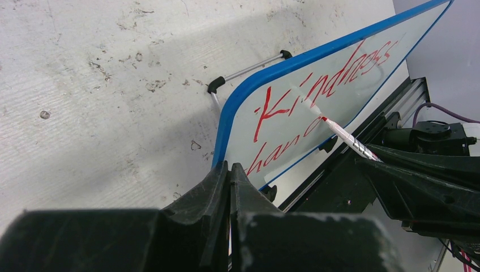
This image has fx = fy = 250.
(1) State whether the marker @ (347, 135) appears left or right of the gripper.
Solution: Right.
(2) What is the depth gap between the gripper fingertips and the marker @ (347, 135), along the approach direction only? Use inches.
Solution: 3.2 inches.
